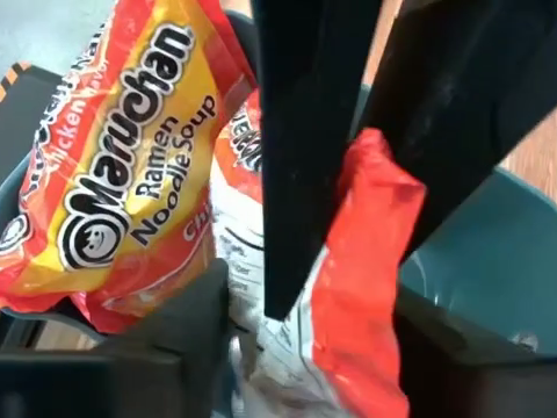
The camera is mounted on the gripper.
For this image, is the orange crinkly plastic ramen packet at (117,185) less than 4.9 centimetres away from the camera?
nope
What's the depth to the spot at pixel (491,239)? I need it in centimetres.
~18.3 centimetres
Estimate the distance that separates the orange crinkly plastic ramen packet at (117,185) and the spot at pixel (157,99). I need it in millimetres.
~33 millimetres
